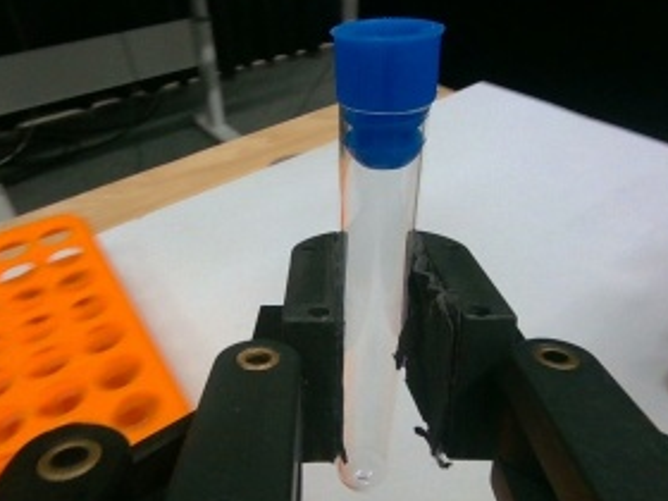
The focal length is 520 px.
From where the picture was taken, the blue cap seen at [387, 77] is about 6 centimeters away.
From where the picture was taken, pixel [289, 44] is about 241 centimeters away.
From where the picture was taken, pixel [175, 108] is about 203 centimeters away.
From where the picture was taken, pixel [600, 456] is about 5 centimeters away.
